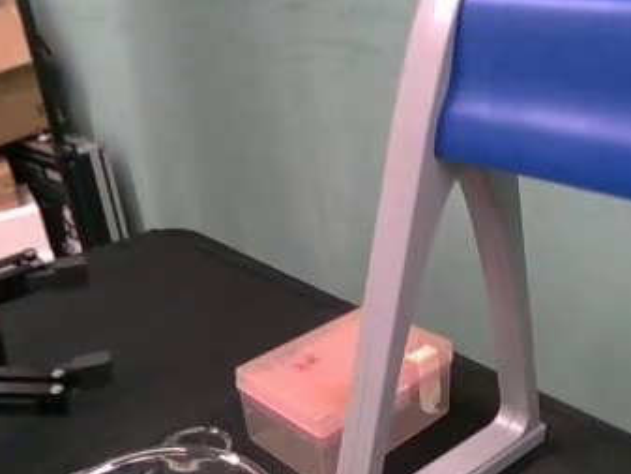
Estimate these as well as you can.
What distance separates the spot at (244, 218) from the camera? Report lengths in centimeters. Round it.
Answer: Maybe 135 centimeters.
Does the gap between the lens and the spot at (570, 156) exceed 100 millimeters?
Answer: Yes
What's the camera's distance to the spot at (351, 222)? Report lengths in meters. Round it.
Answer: Somewhere near 1.09 meters.
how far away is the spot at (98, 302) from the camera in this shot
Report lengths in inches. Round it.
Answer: Around 27 inches.
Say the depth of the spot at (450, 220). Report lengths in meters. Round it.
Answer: The depth is 0.91 meters.
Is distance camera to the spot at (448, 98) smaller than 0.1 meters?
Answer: No
